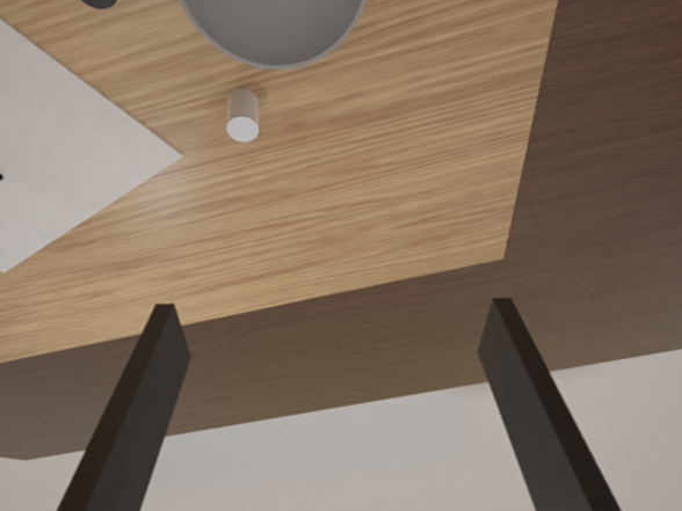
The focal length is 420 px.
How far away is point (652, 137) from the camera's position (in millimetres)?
1584

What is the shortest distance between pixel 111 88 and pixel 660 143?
1.911 meters

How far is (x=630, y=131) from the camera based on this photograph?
1.544 meters

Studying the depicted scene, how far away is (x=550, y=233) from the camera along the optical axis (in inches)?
81.18

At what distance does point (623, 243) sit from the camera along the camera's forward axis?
7.326ft

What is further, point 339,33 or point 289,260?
point 289,260

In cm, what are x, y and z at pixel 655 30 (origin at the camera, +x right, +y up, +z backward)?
(89.5, 64.0, -121.8)

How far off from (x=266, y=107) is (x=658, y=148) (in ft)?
6.000

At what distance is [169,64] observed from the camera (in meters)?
0.325

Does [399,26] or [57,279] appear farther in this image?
[57,279]

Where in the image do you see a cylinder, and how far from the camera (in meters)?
(242, 115), 0.332 meters

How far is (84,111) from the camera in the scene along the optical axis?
347 millimetres

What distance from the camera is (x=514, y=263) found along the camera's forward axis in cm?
227.4

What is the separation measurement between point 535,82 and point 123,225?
44.7 centimetres

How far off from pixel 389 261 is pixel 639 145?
1518 millimetres

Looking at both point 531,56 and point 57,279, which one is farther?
point 57,279

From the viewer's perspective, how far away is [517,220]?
6.357 ft

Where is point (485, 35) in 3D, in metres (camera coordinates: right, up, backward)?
(0.114, 0.175, -0.337)
